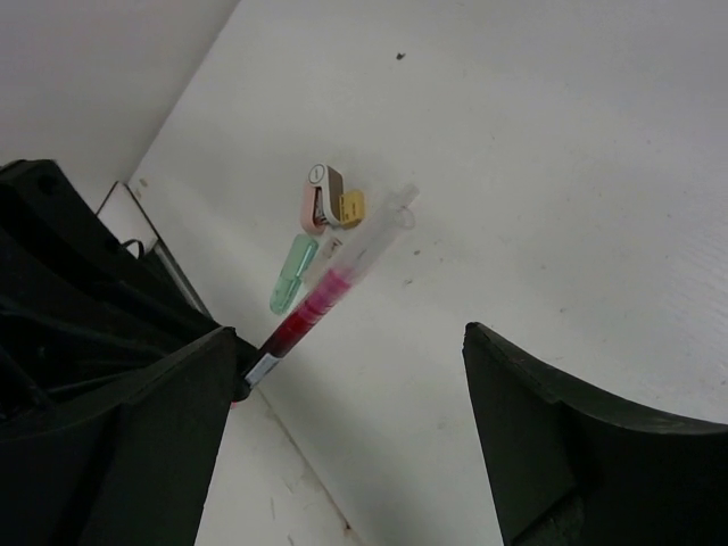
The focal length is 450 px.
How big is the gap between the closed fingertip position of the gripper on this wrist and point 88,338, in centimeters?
10.1

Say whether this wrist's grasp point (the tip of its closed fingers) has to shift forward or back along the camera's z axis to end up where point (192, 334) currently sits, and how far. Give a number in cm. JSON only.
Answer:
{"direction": "forward", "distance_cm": 4.0}

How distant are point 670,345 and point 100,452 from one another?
304 millimetres

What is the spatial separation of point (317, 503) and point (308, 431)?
0.196 feet

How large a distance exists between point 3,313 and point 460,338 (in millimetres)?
279

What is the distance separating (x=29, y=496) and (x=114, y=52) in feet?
2.462

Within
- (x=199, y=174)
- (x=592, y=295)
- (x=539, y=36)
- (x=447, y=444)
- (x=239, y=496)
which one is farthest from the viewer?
(x=199, y=174)

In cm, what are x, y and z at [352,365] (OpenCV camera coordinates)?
(-1.2, 7.9, 39.8)

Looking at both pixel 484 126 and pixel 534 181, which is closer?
pixel 534 181

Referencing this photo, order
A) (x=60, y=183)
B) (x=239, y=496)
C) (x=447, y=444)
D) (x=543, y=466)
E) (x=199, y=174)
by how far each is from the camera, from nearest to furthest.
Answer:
1. (x=543, y=466)
2. (x=60, y=183)
3. (x=447, y=444)
4. (x=239, y=496)
5. (x=199, y=174)

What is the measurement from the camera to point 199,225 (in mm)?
584

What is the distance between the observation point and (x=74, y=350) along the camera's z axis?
0.569 ft

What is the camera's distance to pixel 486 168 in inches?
14.62

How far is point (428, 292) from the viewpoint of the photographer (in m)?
0.374

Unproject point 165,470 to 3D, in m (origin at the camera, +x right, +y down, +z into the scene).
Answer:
(-0.043, 0.042, 0.096)

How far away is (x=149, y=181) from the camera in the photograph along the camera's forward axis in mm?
689

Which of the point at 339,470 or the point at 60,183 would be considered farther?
the point at 339,470

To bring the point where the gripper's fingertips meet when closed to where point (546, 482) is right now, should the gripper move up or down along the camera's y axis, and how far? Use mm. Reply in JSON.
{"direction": "down", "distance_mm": 19}

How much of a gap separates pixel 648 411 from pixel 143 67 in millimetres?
785

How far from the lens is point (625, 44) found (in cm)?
33.2

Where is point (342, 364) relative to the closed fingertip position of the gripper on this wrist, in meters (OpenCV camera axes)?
(-0.016, 0.060, 0.255)

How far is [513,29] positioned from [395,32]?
0.134 meters

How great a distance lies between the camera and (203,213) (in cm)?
58.6

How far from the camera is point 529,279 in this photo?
330 mm

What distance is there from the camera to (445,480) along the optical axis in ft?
1.074

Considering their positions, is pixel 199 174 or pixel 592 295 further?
pixel 199 174

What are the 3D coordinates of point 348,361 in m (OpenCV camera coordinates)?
(-0.016, 0.076, 0.402)
